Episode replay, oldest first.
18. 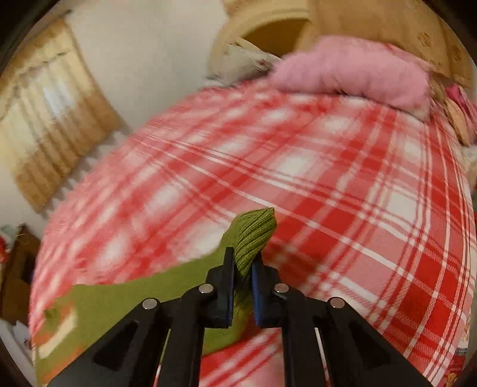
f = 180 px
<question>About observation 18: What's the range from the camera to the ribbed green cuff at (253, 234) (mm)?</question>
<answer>The depth is 106 millimetres.</answer>
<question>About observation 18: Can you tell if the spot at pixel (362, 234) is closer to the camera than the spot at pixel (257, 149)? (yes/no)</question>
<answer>yes</answer>
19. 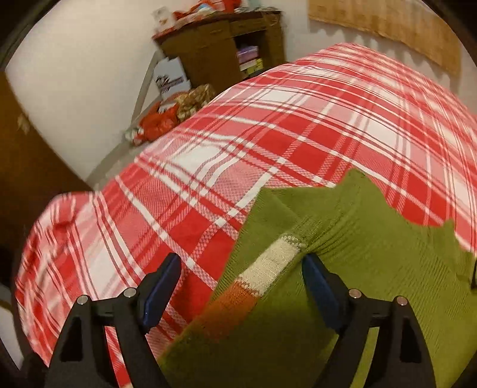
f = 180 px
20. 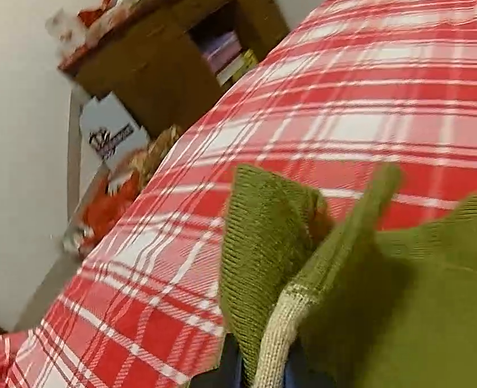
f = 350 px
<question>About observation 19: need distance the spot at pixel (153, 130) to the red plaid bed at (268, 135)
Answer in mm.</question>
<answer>Close to 1307 millimetres.</answer>
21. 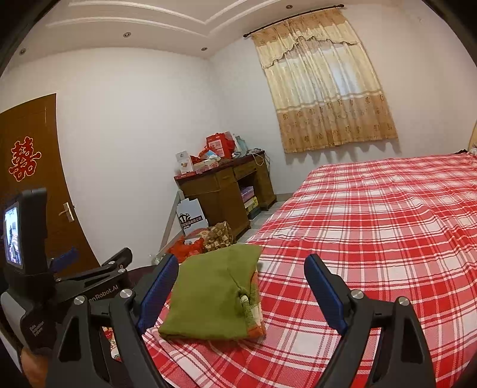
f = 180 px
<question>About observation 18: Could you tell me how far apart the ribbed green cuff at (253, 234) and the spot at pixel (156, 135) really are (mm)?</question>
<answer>That's roughly 772 millimetres.</answer>
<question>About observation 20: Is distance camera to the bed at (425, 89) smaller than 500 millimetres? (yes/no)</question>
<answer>yes</answer>
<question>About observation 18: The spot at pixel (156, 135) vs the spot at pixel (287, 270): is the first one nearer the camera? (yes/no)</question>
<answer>no</answer>
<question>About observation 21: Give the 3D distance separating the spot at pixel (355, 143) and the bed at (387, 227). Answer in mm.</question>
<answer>About 1897 millimetres apart.</answer>
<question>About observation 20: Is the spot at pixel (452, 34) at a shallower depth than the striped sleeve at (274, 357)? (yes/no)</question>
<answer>no</answer>
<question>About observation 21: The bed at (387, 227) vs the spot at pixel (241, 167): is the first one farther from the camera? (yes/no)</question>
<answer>no</answer>
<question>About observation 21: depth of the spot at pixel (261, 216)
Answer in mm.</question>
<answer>About 2282 millimetres from the camera.</answer>
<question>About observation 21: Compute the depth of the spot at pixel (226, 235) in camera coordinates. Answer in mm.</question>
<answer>Roughly 1662 millimetres from the viewpoint.</answer>
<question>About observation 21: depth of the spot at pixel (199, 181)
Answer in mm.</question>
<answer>It's 1802 millimetres away.</answer>
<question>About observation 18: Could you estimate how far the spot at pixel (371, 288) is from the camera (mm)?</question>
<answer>The spot at pixel (371, 288) sits about 123 millimetres away.</answer>
